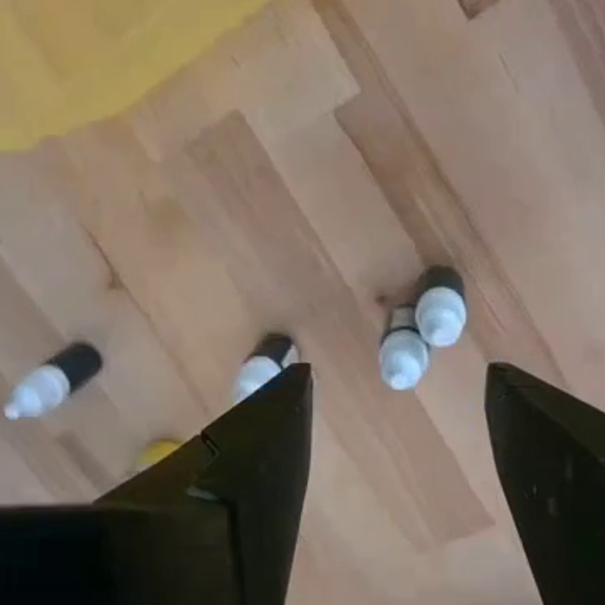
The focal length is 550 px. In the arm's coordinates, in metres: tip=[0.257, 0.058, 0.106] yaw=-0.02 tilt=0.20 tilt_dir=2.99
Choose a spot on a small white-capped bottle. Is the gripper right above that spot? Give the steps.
Small white-capped bottle: at (441, 301)
Where the gripper would land: (443, 254)
Error right in the image ≈ 0.001 m
Error up in the image ≈ -0.008 m
Image right, in the arm's axes = (cos(yaw), sin(yaw)) = (cos(-0.02), sin(-0.02)) = (1.000, -0.020)
Image up, in the arm's axes = (-sin(yaw), cos(yaw)) = (0.020, 1.000)
Move = error right × image right + error up × image up = 0.001 × (1.000, -0.020) + (-0.008) × (0.020, 1.000) = (0.001, -0.008) m
Target = tip + move = (0.257, 0.058) + (0.001, -0.008) = (0.258, 0.050) m
Length of the move = √(0.001² + (-0.008)²) = 0.008 m
Lined up (within 0.02 m)? 0.008 < 0.02, so yes
